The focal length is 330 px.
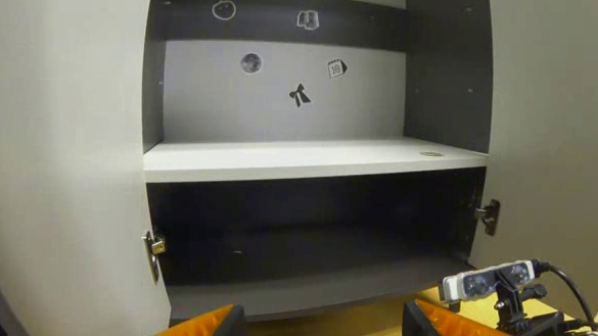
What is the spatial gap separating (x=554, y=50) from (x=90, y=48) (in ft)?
1.560

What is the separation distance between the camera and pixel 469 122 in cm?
47.3

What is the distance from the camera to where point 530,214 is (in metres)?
0.351

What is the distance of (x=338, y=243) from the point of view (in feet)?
1.822

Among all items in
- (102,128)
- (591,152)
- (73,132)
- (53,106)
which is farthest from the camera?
(591,152)

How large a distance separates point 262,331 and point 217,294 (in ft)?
0.493

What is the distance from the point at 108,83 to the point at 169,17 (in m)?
0.409

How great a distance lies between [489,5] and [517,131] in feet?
0.764

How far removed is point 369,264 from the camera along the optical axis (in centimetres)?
48.1

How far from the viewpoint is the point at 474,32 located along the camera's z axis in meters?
0.430

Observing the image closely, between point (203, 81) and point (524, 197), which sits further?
point (203, 81)

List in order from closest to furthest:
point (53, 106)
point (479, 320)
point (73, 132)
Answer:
1. point (53, 106)
2. point (73, 132)
3. point (479, 320)

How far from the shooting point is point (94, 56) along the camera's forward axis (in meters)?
0.167

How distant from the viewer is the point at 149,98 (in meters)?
0.426

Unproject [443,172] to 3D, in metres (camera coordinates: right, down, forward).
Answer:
(0.253, 0.010, 0.536)

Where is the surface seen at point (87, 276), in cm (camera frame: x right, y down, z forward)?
(-12.7, 7.4, 15.6)

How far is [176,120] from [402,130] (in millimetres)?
458

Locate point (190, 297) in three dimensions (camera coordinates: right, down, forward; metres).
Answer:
(-0.141, 0.190, 0.376)

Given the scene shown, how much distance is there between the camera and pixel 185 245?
0.526 m

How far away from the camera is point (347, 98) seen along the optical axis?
62.5 centimetres

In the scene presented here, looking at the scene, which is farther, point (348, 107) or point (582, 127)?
point (348, 107)

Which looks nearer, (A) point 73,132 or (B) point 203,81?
(A) point 73,132

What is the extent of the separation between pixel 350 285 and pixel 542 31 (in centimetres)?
47.3
